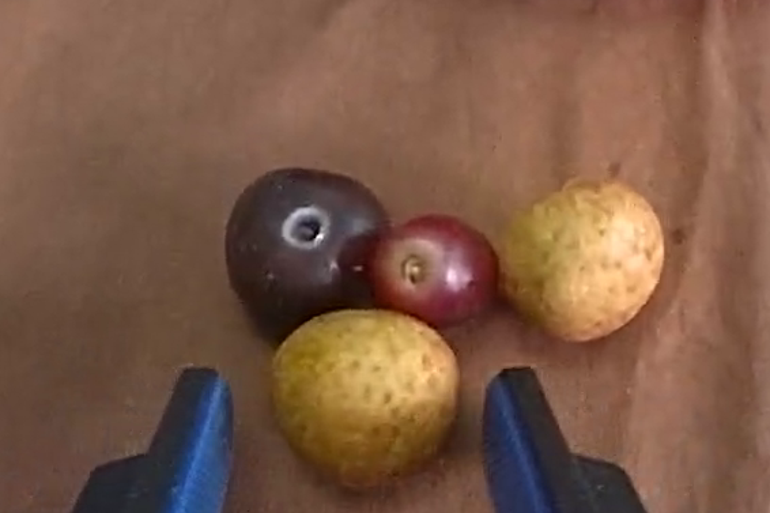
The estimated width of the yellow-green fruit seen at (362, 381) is 2.6 cm.
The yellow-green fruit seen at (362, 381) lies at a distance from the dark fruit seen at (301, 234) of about 2.9 cm.
